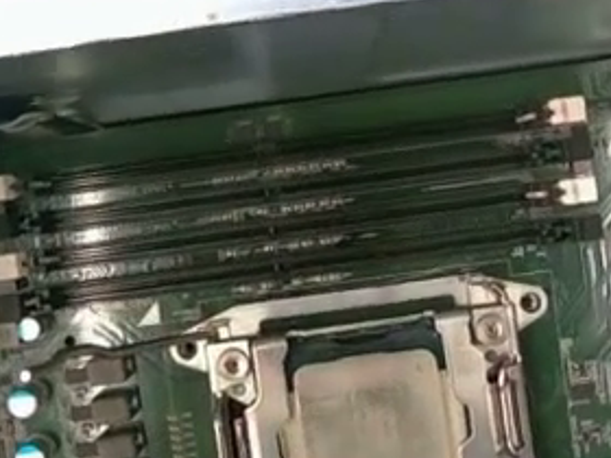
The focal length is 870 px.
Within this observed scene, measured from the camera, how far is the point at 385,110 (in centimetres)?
23.4

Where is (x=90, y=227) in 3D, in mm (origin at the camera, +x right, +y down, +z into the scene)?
(-58, -1, 235)

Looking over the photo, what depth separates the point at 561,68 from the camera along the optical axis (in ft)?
0.748

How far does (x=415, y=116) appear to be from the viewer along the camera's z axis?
0.769 feet

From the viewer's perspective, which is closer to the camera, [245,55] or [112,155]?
[245,55]

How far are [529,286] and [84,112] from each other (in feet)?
0.421

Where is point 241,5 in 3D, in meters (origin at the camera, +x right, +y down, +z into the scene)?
(-0.006, -0.023, 0.087)

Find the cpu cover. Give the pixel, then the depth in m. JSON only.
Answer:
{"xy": [507, 408], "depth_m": 0.232}

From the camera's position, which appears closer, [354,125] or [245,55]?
[245,55]

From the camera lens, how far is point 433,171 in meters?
0.234

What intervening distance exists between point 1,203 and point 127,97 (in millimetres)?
43

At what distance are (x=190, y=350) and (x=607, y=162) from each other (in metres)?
0.125

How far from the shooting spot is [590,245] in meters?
0.237

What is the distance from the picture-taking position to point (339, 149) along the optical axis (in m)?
0.234

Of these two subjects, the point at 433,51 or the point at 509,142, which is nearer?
the point at 433,51

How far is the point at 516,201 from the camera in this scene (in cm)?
23.3

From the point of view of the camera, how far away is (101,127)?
0.753 feet

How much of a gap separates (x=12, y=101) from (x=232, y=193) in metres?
0.062
